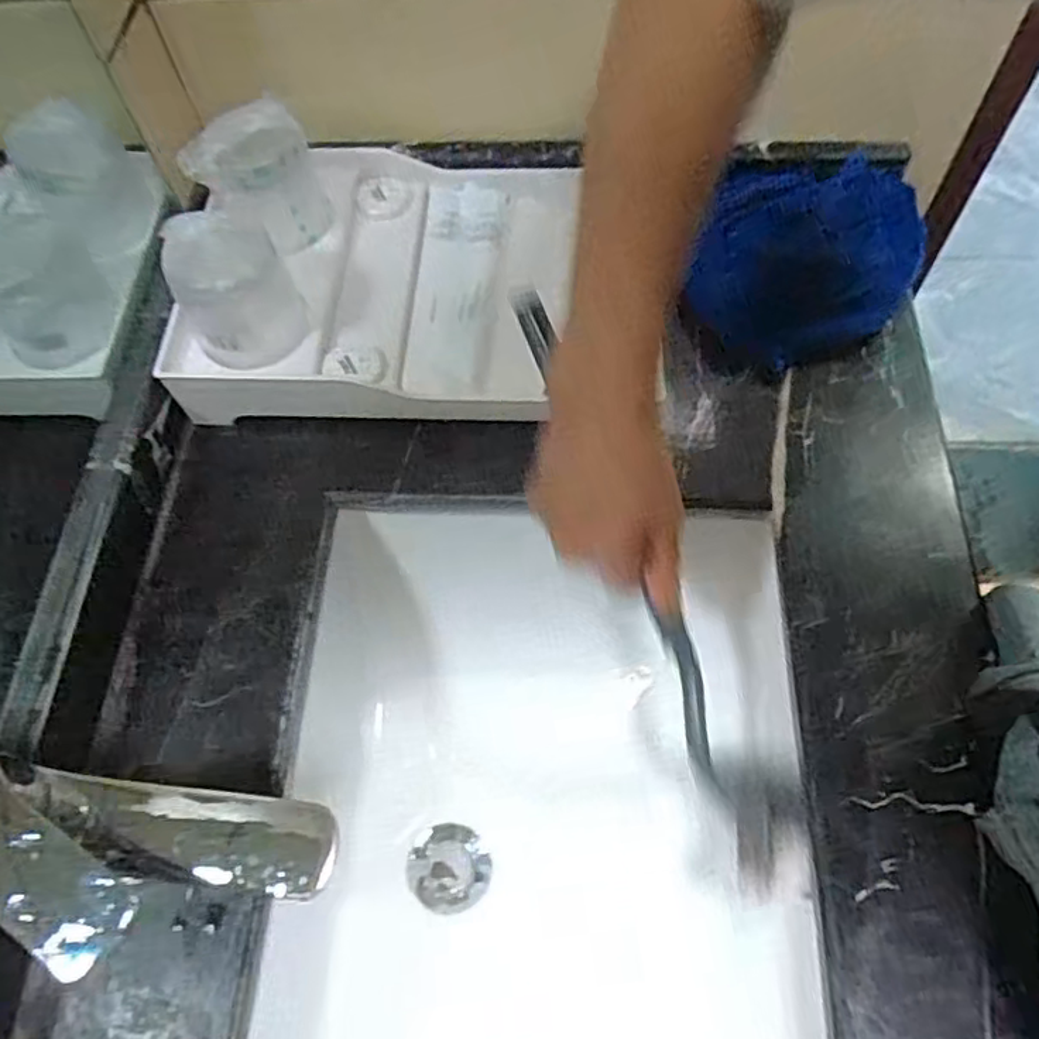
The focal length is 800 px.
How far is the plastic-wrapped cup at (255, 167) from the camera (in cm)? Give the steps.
Edges: (216, 117), (319, 240)
True span ≈ 11.5 cm
Apparent span = √((319 − 216)² + (240 − 117)²) = 160 px
Distance from the camera = focal length × true span ÷ apparent span = 800 × 11.5 ÷ 160 = 57.5 cm
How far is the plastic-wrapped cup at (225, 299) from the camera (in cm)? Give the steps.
Edges: (191, 211), (274, 364)
True span ≈ 11.6 cm
Apparent span = √((274 − 191)² + (364 − 211)²) = 174 px
Distance from the camera = focal length × true span ÷ apparent span = 800 × 11.6 ÷ 174 = 53.3 cm
